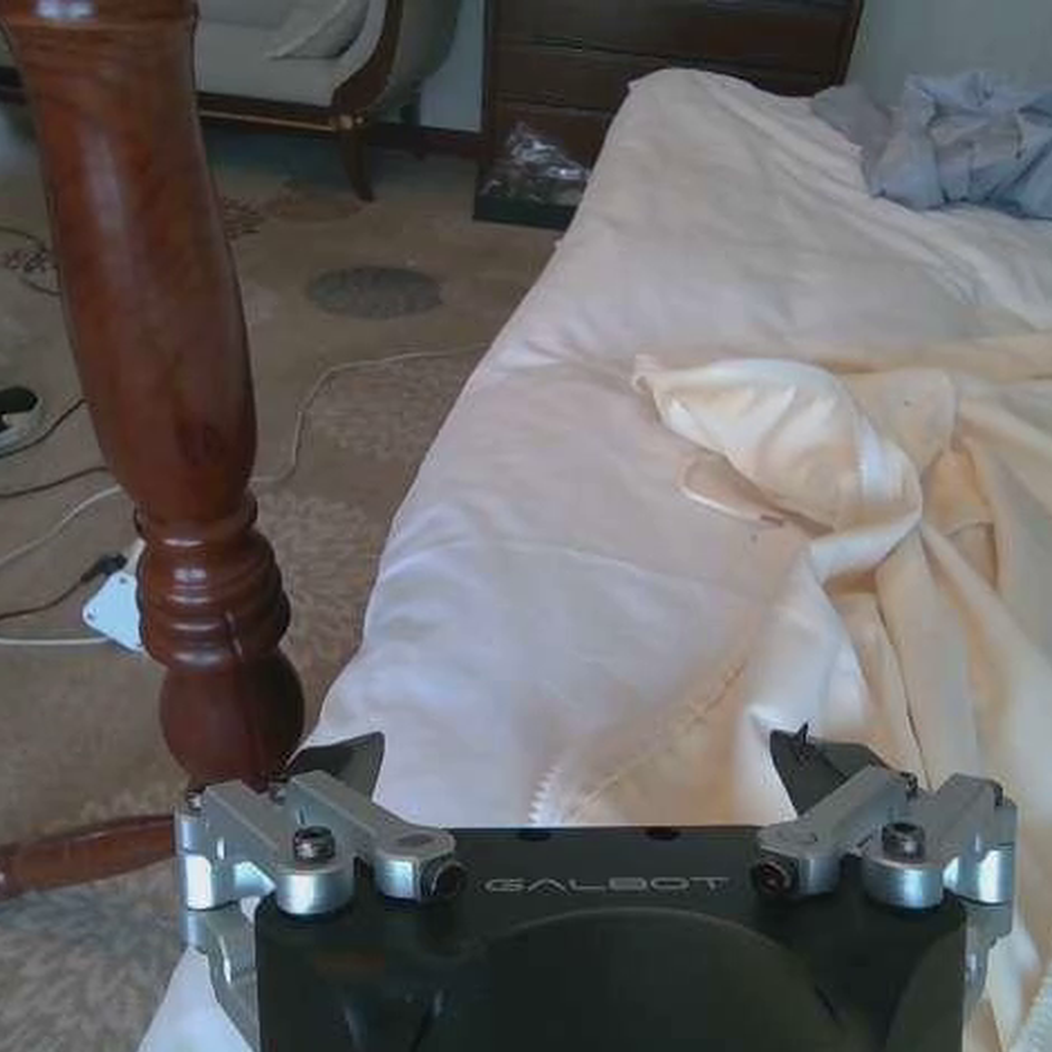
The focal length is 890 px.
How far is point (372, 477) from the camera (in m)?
1.599
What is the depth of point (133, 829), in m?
0.873
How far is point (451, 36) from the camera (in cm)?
317.0
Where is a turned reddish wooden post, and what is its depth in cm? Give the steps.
Position in the image: (142, 256)
Edges: (89, 401), (247, 363)
Size in pixels = √((247 − 89)² + (401 − 363)²) = 163 px
Actual size ≈ 8.9 cm
Distance = focal length × actual size ÷ size in pixels = 890 × 8.9 ÷ 163 = 48.6 cm
